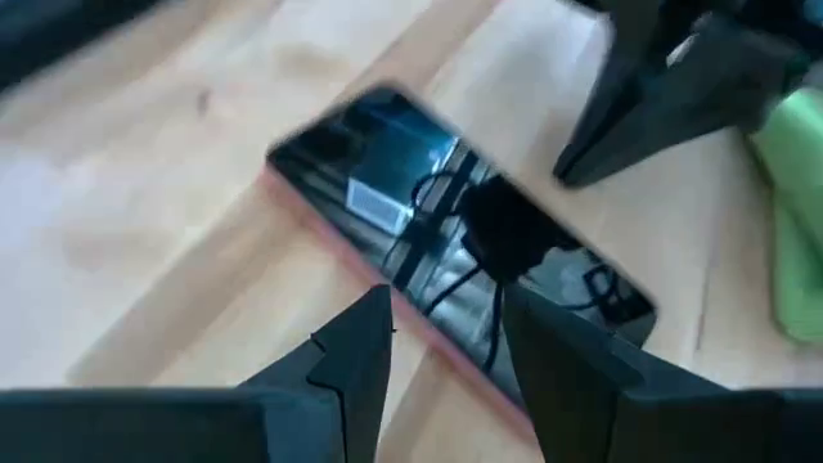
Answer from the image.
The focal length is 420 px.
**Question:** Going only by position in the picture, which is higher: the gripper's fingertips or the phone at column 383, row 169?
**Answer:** The phone at column 383, row 169.

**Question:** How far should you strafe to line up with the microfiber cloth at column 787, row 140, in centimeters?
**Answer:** Right by 16.9 centimeters.

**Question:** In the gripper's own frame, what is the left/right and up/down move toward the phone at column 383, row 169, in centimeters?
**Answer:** Left by 2.2 centimeters, then up by 2.5 centimeters.

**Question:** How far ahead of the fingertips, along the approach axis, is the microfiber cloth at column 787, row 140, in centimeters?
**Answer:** 10.7 centimeters.

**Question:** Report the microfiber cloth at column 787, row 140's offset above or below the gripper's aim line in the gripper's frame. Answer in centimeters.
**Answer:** Up by 3.0 centimeters.

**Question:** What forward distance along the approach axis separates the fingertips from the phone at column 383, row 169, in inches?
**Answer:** 2.4 inches.

